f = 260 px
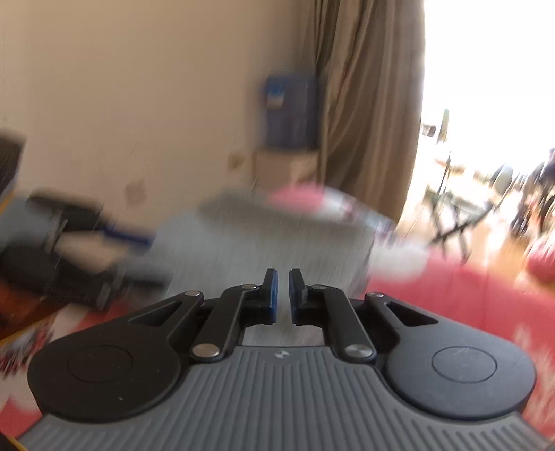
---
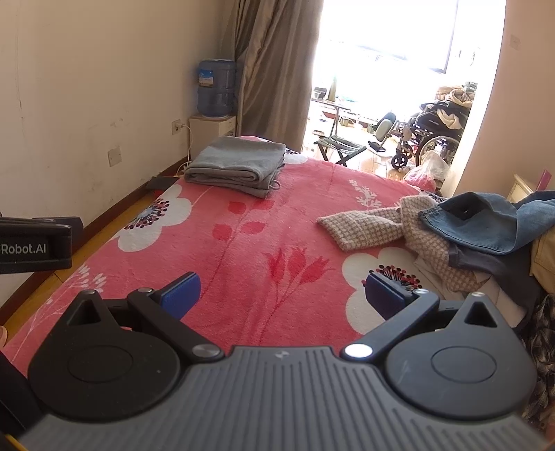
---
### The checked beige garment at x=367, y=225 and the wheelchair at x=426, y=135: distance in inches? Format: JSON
{"answer_in": 61.1}

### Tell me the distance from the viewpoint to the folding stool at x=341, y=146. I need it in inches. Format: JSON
{"answer_in": 69.8}

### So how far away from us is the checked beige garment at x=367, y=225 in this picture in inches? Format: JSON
{"answer_in": 22.4}

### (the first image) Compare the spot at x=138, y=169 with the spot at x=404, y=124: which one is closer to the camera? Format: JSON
{"answer": "spot at x=138, y=169"}

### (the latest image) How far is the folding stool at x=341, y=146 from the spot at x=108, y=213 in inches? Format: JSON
{"answer_in": 61.5}

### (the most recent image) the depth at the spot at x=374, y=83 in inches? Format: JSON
{"answer_in": 90.3}

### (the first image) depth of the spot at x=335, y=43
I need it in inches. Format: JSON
{"answer_in": 42.8}

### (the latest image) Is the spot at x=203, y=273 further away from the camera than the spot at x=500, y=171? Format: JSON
{"answer": false}

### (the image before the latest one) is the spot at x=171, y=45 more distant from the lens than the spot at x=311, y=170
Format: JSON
{"answer": false}

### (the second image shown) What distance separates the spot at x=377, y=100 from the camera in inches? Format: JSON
{"answer_in": 93.5}

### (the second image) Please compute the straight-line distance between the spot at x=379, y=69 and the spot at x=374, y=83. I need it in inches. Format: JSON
{"answer_in": 6.7}

